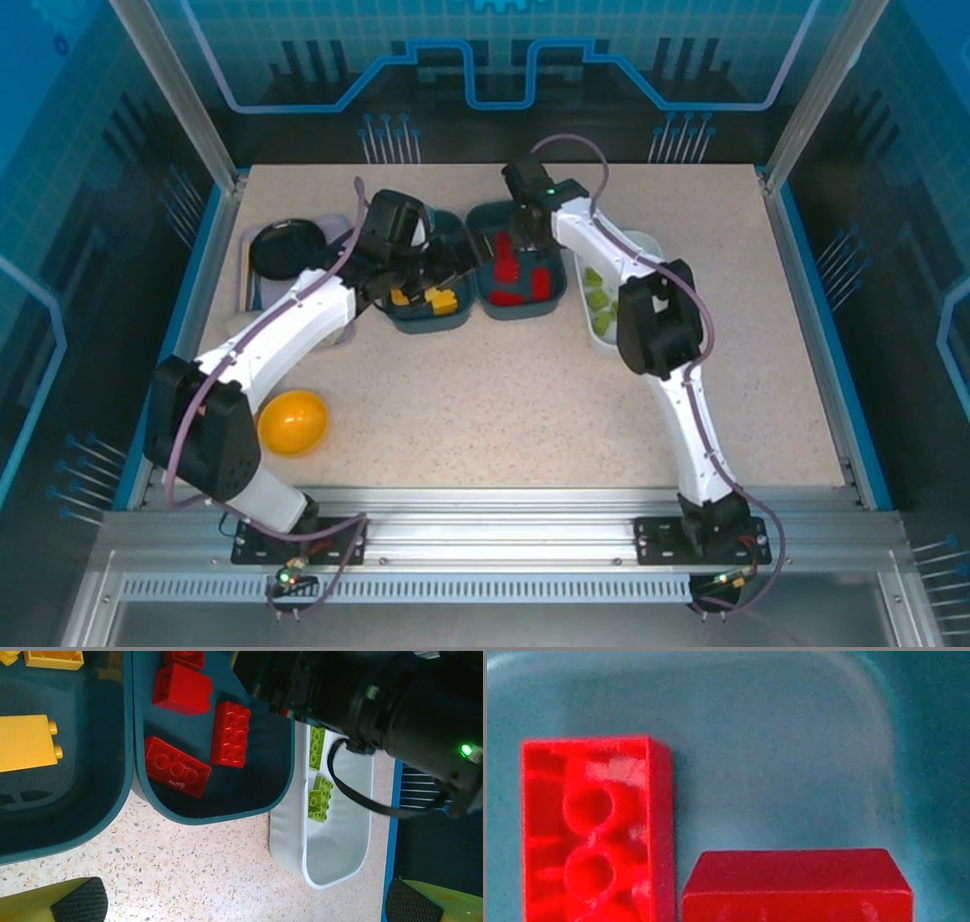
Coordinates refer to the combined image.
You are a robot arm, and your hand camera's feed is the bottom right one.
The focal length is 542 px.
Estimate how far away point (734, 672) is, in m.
0.15
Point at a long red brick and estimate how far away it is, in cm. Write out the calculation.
Location: (595, 868)
Edge pixels: (523, 877), (674, 874)
Apparent size = √((674 − 523)² + (877 − 874)²) = 151 px
Real size ≈ 3.5 cm
Depth = focal length × real size / apparent size = 542 × 3.5 / 151 = 12.6 cm
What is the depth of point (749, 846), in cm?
14.8
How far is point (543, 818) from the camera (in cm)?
13.1
